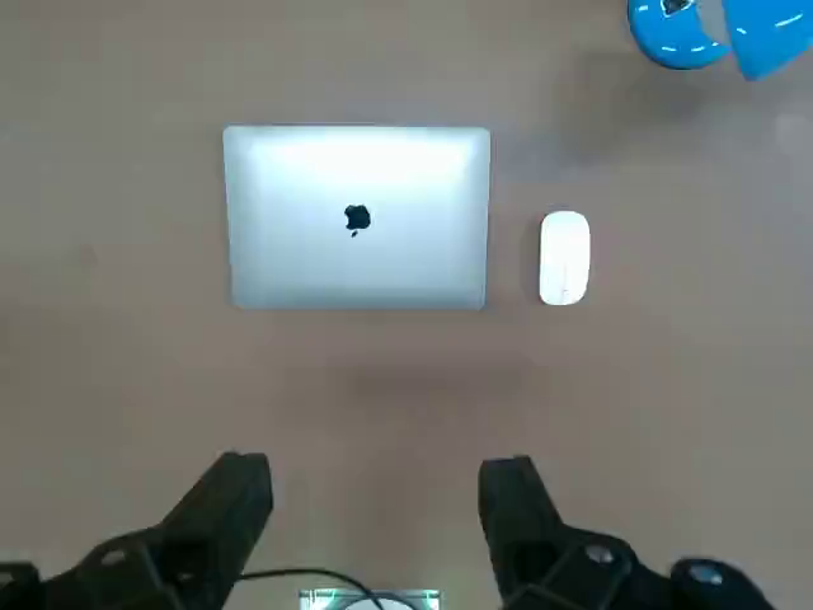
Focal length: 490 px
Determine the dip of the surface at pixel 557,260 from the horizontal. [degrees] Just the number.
2
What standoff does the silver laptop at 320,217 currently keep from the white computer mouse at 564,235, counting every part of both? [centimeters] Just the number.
6
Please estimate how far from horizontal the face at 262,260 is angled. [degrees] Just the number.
3
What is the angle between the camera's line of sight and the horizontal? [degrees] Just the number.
78
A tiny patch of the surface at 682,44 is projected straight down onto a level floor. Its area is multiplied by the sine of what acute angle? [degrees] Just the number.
84
